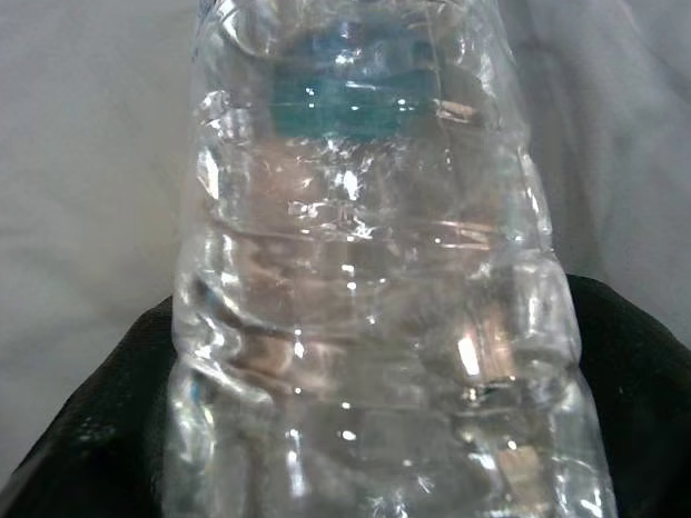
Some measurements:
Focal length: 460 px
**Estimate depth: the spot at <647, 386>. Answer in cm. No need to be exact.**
About 6 centimeters.

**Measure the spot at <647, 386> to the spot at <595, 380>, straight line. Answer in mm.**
About 7 millimeters.

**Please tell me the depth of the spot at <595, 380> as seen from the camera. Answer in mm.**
About 65 millimeters.

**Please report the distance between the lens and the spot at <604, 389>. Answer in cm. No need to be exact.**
About 6 centimeters.

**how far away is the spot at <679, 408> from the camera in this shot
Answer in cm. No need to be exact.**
About 6 centimeters.

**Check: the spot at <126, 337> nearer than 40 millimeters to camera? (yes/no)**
No.

